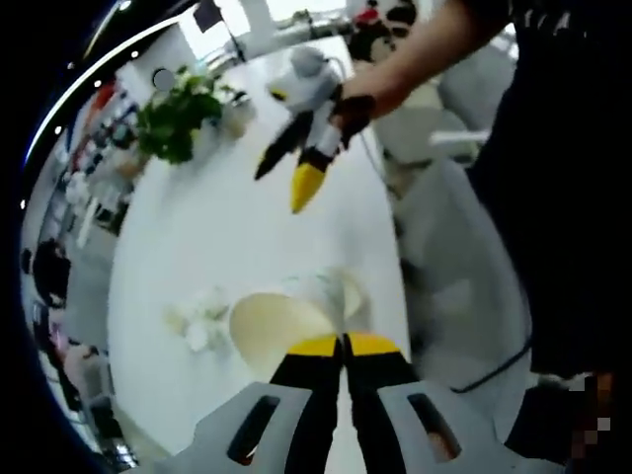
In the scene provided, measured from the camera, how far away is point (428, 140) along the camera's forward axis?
878mm

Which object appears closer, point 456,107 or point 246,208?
point 246,208

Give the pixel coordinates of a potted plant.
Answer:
(178, 114)

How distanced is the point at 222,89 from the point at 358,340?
2.714ft

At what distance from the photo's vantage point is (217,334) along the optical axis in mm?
308

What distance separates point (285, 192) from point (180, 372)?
527 millimetres

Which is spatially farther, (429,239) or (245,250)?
(245,250)

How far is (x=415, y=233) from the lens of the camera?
13.54 inches

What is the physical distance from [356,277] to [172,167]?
0.89 metres

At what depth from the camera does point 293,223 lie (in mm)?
418

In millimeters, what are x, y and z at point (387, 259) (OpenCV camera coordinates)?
(85, 28, 359)

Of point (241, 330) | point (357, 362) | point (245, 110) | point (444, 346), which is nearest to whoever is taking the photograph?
point (357, 362)

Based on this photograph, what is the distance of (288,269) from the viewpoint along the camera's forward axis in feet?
1.26

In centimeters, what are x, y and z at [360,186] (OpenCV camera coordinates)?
(4.6, -11.8, 42.4)

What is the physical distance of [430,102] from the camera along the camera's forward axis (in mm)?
1001

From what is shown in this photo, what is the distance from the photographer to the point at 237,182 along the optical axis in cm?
50.1

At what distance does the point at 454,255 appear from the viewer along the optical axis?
0.26 metres

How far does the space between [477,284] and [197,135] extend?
0.80m
